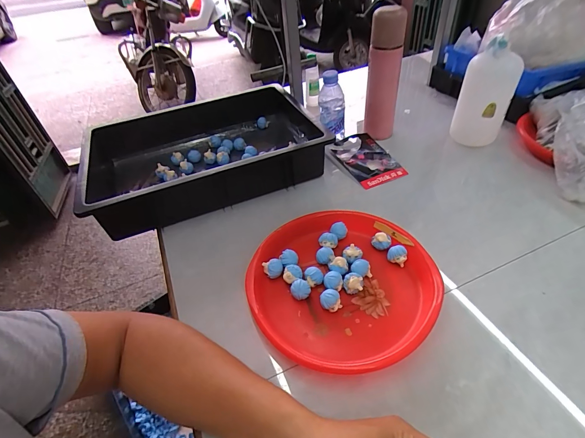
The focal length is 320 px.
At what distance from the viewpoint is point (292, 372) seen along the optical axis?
0.385 metres

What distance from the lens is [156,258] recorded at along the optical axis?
58.96 inches

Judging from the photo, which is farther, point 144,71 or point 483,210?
point 144,71

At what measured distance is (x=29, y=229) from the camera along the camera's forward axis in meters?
1.642

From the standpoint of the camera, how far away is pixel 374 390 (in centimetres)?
36.6

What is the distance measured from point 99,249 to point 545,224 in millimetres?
1695

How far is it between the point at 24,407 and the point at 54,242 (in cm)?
163.3

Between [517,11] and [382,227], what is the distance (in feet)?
2.107

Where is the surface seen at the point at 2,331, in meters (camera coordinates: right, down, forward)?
(-0.242, 0.094, 0.267)

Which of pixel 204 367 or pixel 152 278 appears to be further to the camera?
pixel 152 278

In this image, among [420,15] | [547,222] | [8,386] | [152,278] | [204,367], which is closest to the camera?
[8,386]

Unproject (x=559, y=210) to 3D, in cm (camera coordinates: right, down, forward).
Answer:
(44.3, -1.5, 53.3)

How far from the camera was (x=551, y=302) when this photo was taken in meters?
0.421

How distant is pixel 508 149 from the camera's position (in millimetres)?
680

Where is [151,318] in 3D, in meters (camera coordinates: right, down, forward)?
(-0.163, 0.115, 0.371)

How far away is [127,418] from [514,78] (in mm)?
1318

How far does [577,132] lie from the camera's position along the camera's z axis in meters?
0.543

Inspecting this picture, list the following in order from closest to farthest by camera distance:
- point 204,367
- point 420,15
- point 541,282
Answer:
point 204,367, point 541,282, point 420,15

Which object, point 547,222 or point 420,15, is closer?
point 547,222

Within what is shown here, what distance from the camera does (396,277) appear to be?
46.4 centimetres

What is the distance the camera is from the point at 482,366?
1.211 ft

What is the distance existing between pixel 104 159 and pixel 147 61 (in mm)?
1733

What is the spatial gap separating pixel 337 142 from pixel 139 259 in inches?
47.20
